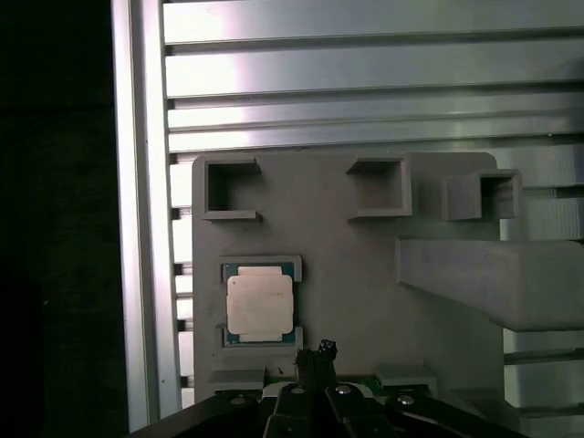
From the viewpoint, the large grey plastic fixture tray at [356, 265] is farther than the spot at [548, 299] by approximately 139 mm.
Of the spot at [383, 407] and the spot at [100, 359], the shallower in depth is the spot at [383, 407].
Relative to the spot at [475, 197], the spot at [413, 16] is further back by 48 mm.
